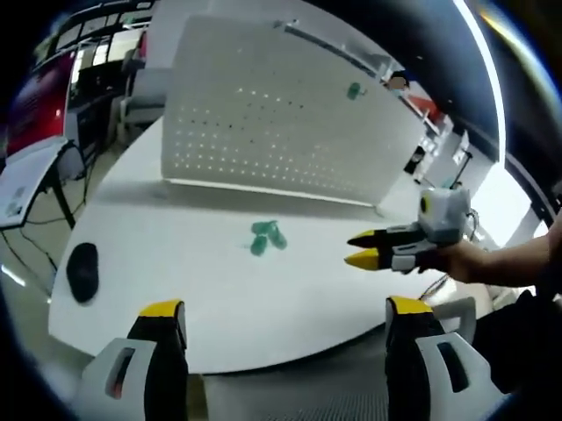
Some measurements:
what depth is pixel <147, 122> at 1319mm
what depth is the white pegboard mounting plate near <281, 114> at 344mm
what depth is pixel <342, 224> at 489mm
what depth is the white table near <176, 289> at 224mm
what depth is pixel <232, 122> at 330mm
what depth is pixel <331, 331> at 253mm
